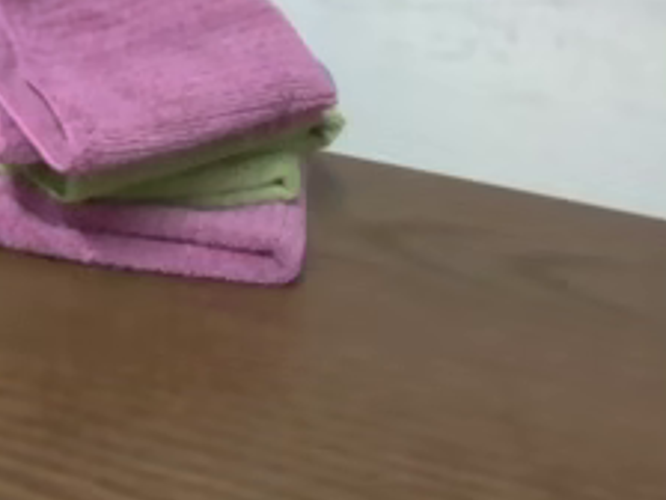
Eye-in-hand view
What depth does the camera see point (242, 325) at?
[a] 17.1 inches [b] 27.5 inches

[a] 17.1 inches

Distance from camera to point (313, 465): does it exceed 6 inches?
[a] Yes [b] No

[a] Yes

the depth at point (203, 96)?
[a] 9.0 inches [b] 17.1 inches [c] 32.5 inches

[b] 17.1 inches

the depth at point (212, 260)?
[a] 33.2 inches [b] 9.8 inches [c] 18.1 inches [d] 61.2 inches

[c] 18.1 inches

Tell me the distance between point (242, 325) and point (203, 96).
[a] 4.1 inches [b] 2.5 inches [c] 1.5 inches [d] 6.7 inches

[a] 4.1 inches

